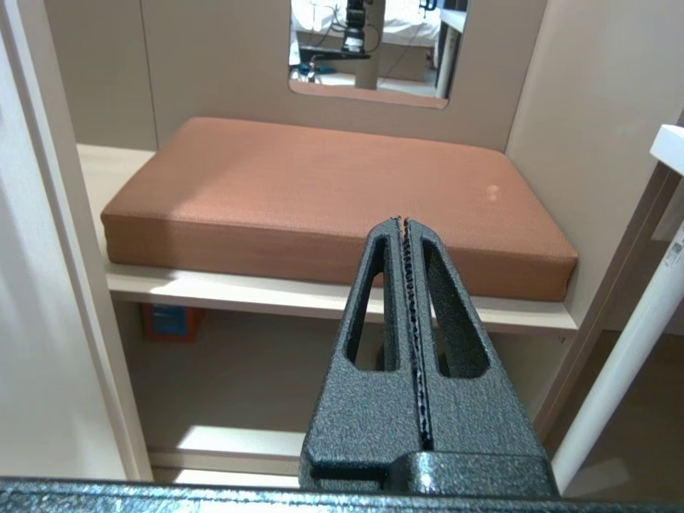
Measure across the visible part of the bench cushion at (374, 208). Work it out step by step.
Actual size: about 67.6 cm
Opposite edges: (123, 186), (556, 225)
Size in the image = sqrt((556 - 123)^2 + (225 - 186)^2) = 435 px
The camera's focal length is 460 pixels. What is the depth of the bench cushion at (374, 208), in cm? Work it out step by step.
Depth = focal length * actual size / size in the image = 460 * 67.6 / 435 = 71.5 cm
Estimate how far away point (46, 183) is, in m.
0.445
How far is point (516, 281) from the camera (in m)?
0.690
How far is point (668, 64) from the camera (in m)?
0.527
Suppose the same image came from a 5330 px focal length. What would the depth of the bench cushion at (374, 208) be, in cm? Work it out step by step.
Depth = focal length * actual size / size in the image = 5330 * 67.6 / 435 = 828.3 cm
